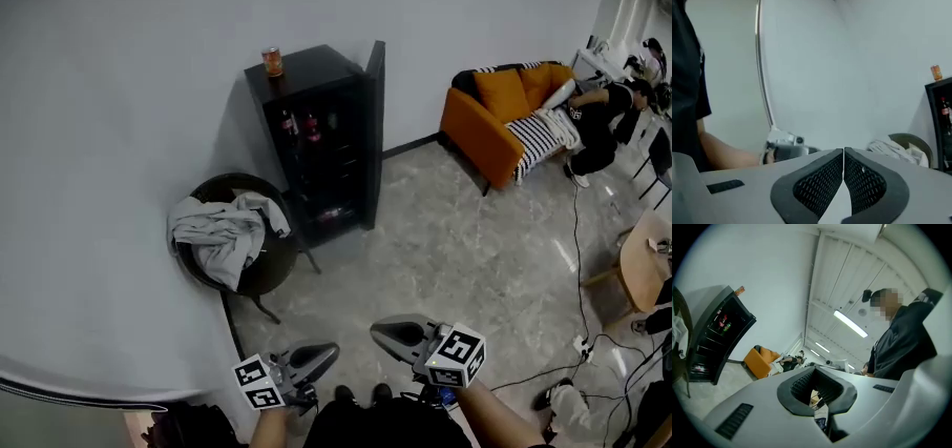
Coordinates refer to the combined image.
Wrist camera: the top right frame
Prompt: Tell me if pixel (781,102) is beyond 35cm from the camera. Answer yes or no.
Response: Yes.

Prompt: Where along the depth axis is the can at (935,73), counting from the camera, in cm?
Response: The depth is 45.1cm.

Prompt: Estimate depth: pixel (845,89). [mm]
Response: About 975mm from the camera.

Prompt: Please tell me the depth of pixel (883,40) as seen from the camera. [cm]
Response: Roughly 87.6cm.

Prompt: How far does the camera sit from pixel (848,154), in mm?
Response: 92mm.

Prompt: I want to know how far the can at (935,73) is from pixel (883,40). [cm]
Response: They're about 67.9cm apart.

